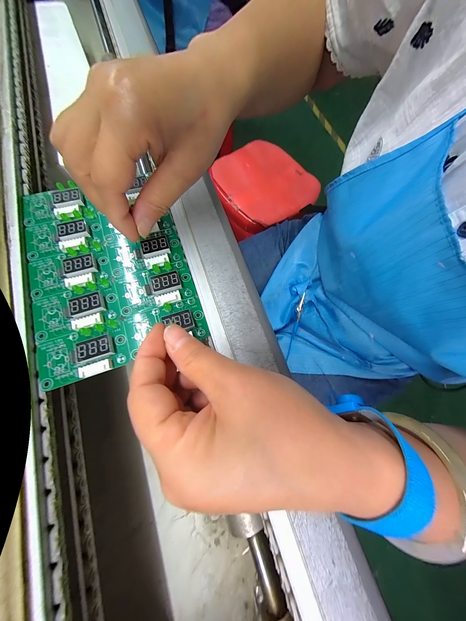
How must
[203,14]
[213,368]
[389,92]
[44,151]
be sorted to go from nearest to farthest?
[213,368] < [389,92] < [44,151] < [203,14]

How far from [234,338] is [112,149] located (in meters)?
0.135

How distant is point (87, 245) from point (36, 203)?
7.2 cm

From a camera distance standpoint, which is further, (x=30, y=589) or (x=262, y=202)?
(x=262, y=202)

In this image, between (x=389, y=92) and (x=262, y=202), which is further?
(x=262, y=202)

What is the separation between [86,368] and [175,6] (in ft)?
2.795

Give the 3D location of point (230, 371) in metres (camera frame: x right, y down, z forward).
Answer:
(-0.001, 0.030, 0.104)

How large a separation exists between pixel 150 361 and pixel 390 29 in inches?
11.75

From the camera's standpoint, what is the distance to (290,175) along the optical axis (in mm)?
638

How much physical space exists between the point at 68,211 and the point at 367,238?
0.851 ft

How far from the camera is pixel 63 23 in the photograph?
0.398m

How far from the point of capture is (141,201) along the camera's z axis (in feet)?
0.493

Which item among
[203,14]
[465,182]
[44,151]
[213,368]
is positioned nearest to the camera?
[213,368]

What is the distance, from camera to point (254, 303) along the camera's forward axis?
0.173m

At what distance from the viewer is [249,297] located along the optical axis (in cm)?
17.2

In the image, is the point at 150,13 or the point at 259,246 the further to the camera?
the point at 150,13

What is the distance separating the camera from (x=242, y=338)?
0.527ft

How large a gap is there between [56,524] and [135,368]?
4.68 inches

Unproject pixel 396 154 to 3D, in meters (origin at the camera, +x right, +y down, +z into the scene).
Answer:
(0.120, -0.115, 0.156)

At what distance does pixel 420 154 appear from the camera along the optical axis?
13.9 cm

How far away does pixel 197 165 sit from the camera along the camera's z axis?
0.471 ft

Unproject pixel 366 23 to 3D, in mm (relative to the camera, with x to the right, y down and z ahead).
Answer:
(104, -225, 166)

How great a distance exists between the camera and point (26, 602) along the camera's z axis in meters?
0.111
